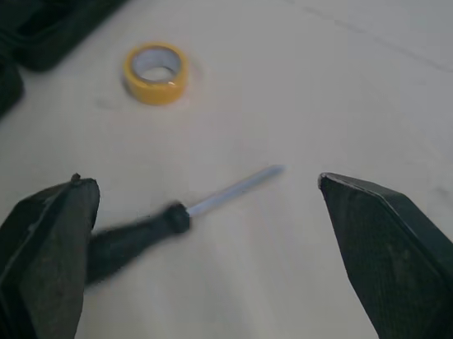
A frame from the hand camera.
Question: Hey, how would you shift the tape roll at 148,57 so it ends up where the screwdriver at 115,246 is? Use the camera's left/right, up/down and forward/back. Measure in centimeters.
Answer: 0.8 centimetres left, then 12.6 centimetres down, then 7.8 centimetres back

Question: Does the tape roll at 148,57 measure narrower than 2.2 centimetres? Write 1 for yes and 0 for no.
Answer: 0

